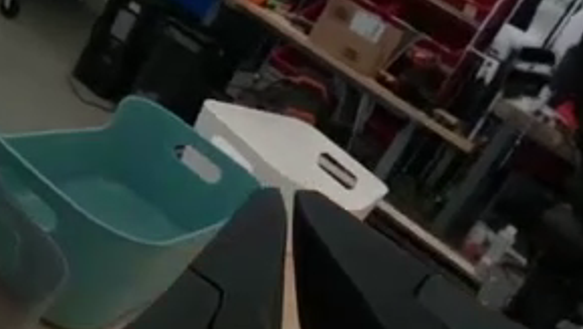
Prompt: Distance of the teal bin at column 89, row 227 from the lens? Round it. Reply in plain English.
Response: Depth: 0.3 m.

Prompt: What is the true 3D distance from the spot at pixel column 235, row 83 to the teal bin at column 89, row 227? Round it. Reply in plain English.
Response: Roughly 3.1 m.

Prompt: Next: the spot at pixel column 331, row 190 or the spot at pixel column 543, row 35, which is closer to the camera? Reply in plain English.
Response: the spot at pixel column 331, row 190

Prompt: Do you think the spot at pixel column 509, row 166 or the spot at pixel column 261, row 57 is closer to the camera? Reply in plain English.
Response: The spot at pixel column 509, row 166 is the nearer one.

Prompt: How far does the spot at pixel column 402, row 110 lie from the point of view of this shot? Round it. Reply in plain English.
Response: 2.8 m, roughly.

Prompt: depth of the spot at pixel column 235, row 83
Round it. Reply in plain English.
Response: I'd estimate 3.4 m.

